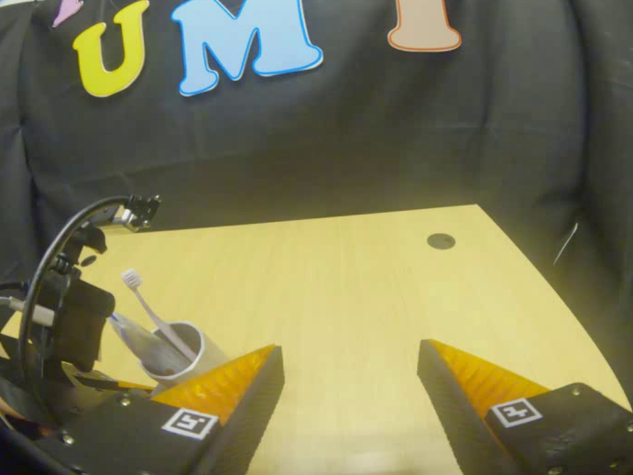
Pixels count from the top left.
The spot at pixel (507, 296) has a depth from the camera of 361 millimetres.
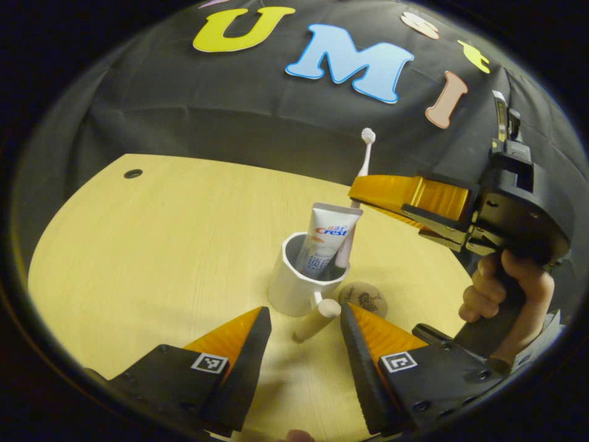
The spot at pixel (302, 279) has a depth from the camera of 191 millimetres.
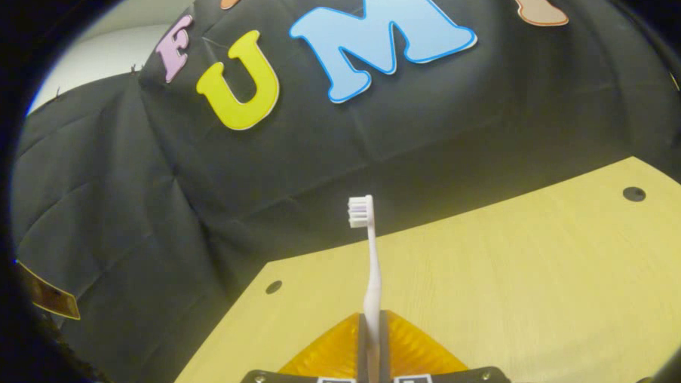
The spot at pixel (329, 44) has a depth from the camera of 442 millimetres.
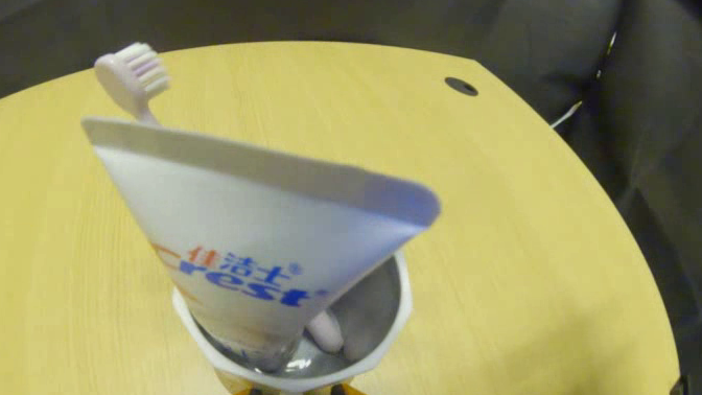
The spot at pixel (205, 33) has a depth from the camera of 451 millimetres.
